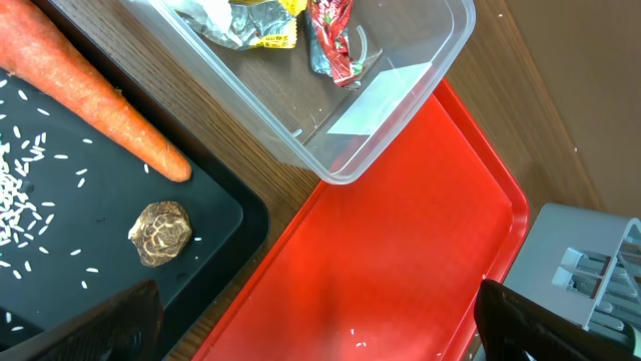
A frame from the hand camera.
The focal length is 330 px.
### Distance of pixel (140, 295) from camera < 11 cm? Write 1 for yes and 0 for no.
1

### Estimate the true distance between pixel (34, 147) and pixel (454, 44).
approx. 29.9 cm

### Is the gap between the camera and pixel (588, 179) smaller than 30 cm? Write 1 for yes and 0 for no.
0

